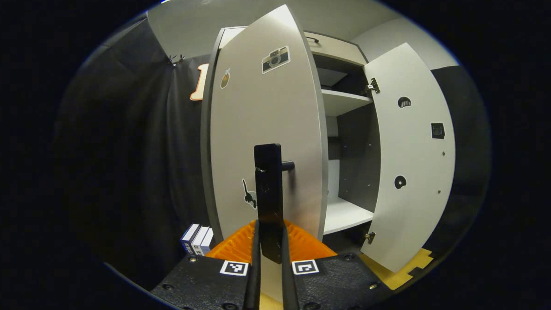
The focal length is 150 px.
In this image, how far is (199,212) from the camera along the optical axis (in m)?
0.710

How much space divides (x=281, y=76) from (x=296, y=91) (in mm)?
35

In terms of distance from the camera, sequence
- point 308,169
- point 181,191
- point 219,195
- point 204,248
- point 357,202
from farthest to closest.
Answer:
point 181,191
point 357,202
point 204,248
point 219,195
point 308,169

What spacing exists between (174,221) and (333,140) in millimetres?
965

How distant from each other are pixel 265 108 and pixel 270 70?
62mm

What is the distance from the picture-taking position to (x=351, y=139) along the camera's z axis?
54.8 centimetres

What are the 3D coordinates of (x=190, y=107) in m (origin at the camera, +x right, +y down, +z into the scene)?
(-0.472, -0.304, 0.696)

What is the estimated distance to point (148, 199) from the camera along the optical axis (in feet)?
1.505

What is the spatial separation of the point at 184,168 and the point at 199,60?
2.618 ft

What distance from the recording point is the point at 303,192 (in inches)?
5.53

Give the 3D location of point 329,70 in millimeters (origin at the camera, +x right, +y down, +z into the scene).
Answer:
(214, -372, 464)

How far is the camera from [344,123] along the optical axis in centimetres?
58.9

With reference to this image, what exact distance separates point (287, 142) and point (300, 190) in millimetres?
57

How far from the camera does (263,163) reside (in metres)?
0.118

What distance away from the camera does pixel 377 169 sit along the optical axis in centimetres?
40.2

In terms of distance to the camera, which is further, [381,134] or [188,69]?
[188,69]

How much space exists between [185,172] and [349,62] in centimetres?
94.1

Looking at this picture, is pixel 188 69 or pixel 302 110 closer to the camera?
pixel 302 110

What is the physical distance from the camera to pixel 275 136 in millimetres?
163

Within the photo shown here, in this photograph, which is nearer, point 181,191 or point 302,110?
point 302,110

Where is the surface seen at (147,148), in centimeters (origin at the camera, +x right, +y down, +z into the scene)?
(-59.6, -3.7, 50.3)

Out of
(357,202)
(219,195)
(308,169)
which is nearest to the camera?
(308,169)

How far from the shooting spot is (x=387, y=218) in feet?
1.041
